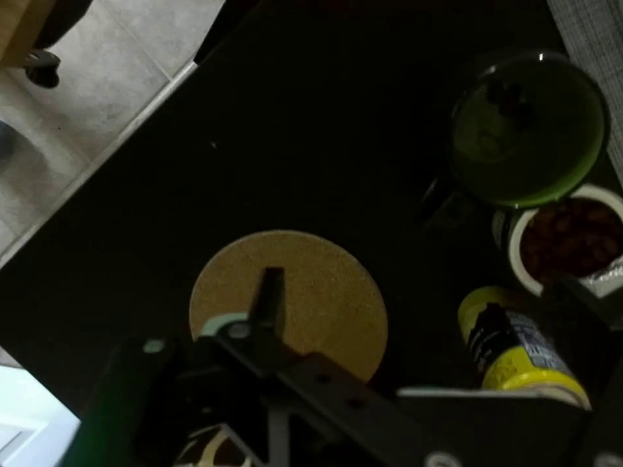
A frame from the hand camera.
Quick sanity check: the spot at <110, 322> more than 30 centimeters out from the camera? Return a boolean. true
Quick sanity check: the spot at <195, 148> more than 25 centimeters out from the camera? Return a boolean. true
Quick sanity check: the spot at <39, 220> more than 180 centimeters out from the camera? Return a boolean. false
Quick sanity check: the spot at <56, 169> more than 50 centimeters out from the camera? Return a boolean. true
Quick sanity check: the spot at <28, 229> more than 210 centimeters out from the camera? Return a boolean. false
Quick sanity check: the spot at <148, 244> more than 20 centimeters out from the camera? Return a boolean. true
